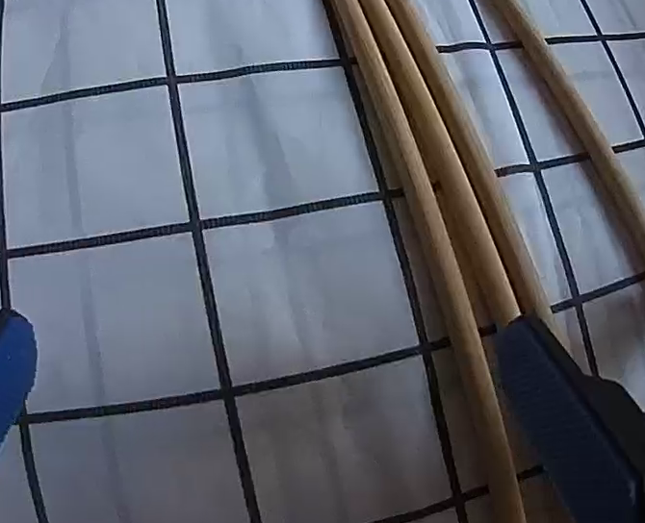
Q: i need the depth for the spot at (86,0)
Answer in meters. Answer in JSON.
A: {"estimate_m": 0.141}
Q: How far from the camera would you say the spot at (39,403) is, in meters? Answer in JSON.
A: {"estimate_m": 0.119}
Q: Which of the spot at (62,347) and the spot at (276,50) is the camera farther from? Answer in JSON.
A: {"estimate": "spot at (276,50)"}
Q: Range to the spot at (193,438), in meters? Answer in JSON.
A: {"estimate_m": 0.124}
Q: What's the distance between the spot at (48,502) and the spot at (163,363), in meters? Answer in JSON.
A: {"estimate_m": 0.043}
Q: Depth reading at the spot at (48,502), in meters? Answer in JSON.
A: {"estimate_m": 0.114}
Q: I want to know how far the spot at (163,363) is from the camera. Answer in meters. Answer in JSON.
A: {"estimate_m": 0.126}
